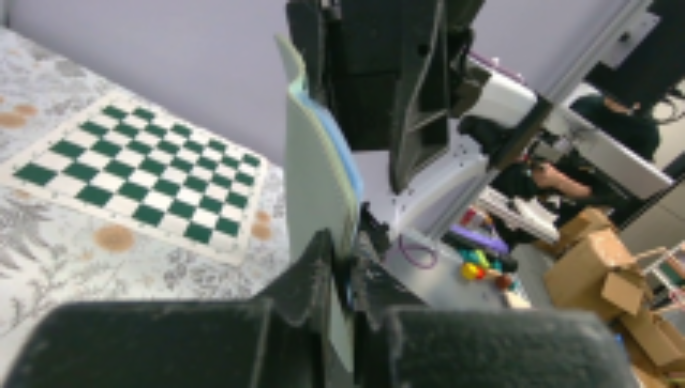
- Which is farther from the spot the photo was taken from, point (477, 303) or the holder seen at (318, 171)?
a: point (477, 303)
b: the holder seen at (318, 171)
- a
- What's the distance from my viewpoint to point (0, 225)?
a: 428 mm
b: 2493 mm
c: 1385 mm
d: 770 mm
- a
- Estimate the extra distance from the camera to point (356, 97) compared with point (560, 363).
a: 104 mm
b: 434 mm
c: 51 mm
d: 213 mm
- d
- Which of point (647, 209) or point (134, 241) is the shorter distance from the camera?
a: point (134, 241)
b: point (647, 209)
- a
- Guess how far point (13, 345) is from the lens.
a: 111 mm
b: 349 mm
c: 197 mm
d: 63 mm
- b
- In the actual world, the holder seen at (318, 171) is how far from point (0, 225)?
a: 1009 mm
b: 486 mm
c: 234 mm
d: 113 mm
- b
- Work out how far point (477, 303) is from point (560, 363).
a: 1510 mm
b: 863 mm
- b
